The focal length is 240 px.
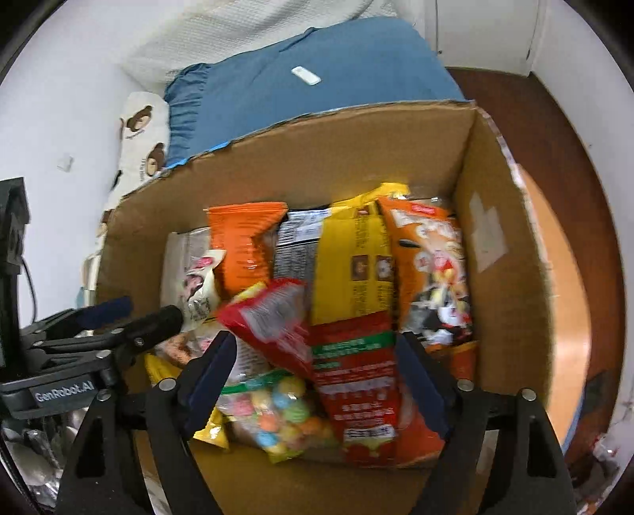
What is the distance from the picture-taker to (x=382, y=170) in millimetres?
165

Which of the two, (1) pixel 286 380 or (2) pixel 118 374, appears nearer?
(2) pixel 118 374

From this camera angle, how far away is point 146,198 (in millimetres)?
192

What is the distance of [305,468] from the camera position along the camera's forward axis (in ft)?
0.518

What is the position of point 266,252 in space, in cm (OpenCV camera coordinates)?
(-4.2, -1.4, 20.5)

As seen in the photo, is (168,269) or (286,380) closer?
(286,380)

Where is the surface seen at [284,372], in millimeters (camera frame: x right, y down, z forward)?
(-21, 71, 158)

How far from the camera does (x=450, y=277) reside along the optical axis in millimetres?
136

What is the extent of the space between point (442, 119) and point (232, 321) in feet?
0.575

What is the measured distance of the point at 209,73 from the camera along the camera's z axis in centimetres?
89.4

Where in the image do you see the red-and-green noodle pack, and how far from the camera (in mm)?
(357, 376), 142 mm

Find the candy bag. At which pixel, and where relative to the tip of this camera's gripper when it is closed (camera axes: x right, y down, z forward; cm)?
(281, 412), offset (-2.5, 6.7, 2.5)

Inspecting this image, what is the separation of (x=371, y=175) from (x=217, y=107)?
1017 millimetres

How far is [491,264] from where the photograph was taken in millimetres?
122

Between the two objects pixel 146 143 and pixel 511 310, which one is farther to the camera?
pixel 146 143

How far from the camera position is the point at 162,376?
0.543 ft

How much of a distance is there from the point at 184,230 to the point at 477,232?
11.72 inches

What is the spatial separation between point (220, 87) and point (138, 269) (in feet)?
3.565

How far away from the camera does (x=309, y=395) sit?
156 millimetres
